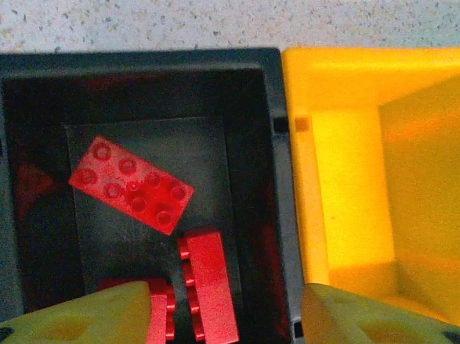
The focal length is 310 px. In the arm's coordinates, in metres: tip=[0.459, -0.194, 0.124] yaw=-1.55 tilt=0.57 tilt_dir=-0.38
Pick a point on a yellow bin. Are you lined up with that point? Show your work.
Yellow bin: pixel (347, 172)
Spot straight below the gripper: (191, 255)
Gap right in the picture ≈ 0.118 m
Gap up in the picture ≈ 0.051 m
Picture right, in the arm's axes = (cos(yaw), sin(yaw)) = (cos(-1.55), sin(-1.55)) = (0.021, -1.000)
Picture up, in the arm's axes = (-sin(yaw), cos(yaw)) = (1.000, 0.021)
Move = gap right × picture right + gap up × picture up = 0.118 × (0.021, -1.000) + 0.051 × (1.000, 0.021) = (0.053, -0.117) m
Target = tip + move = (0.459, -0.194) + (0.053, -0.117) = (0.512, -0.311) m
Distance to move = √(0.053² + (-0.117)²) = 0.128 m
Lined up (within 0.02 m)? 0.128 ≥ 0.02, so no
